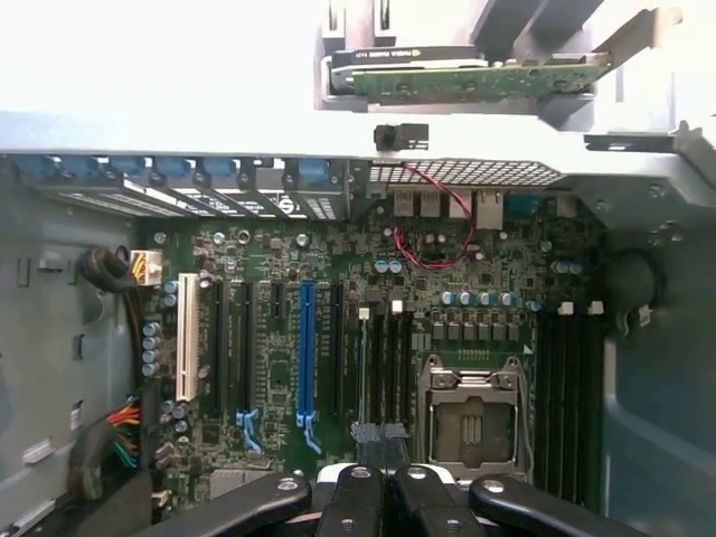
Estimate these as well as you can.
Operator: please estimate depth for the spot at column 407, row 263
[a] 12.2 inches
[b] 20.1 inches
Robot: a
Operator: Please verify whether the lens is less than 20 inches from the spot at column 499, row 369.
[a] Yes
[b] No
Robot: a
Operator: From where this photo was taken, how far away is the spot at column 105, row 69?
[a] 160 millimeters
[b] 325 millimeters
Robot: b
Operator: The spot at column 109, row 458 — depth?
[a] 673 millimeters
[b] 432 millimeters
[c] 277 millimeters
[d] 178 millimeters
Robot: c
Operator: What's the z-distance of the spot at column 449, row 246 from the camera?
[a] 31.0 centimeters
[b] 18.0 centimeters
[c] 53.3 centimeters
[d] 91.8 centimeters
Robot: a
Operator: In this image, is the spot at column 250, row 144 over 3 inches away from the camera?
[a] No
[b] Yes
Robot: b
